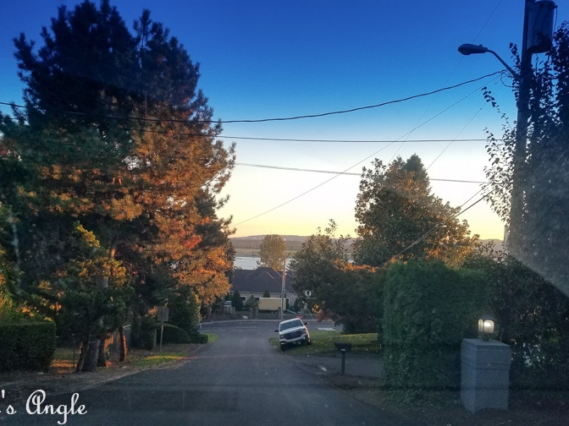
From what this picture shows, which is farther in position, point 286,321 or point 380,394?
point 286,321

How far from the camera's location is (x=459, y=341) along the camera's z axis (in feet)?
33.5

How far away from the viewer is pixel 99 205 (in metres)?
18.8

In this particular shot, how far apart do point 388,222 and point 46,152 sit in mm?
16357

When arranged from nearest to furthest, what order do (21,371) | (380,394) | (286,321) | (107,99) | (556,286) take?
(556,286) < (380,394) < (21,371) < (107,99) < (286,321)

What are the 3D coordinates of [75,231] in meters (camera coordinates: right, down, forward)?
(-6.79, 0.59, 18.81)

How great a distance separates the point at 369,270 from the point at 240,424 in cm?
1824

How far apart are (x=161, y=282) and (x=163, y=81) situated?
28.4 ft

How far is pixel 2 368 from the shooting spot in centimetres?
1496

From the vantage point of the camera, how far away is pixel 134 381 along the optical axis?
1311cm

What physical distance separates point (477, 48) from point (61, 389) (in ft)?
34.2

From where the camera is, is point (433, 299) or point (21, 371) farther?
point (21, 371)

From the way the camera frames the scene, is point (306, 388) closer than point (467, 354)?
No

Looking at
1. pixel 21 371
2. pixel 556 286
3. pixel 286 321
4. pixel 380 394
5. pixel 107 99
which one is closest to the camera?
pixel 556 286

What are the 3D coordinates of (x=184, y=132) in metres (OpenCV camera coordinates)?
(-3.53, -2.85, 20.40)

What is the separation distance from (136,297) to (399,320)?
16588 mm

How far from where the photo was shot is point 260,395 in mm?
11269

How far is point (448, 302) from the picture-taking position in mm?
10245

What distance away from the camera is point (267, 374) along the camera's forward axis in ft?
55.7

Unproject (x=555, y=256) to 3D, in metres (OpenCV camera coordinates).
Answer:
(4.04, 0.65, 8.70)

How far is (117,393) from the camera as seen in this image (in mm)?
10940

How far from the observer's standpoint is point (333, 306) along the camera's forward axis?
28217mm

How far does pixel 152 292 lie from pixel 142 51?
1048 centimetres
